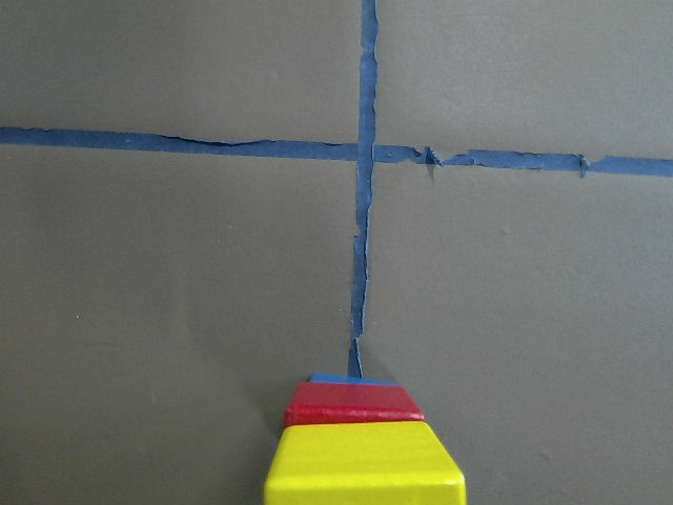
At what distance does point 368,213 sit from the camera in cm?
27.9

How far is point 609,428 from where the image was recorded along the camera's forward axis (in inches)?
10.78

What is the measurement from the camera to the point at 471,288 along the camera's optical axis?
0.28 metres

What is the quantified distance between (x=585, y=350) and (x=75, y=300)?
28.8 cm

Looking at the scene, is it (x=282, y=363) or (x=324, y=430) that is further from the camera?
(x=282, y=363)

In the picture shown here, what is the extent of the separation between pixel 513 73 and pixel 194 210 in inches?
7.93

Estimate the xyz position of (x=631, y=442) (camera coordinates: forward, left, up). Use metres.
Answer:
(0.274, -0.166, -0.105)

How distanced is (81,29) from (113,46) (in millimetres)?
21

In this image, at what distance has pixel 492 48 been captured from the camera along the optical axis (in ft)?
0.94

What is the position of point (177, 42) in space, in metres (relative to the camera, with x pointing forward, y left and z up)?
(0.283, 0.093, 0.123)

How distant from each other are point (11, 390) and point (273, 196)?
0.593ft

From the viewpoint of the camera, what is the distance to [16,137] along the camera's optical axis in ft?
0.91

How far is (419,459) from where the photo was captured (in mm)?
152

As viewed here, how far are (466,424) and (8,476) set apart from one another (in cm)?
25.3

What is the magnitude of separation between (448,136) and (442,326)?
4.30 inches

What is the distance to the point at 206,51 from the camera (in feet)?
0.93

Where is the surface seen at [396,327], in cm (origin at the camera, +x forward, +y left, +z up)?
(27.5, -3.4, -4.1)

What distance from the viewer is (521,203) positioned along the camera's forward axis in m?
0.28

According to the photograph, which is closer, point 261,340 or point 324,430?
point 324,430

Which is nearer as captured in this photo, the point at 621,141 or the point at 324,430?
the point at 324,430

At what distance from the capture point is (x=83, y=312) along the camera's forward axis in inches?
10.73
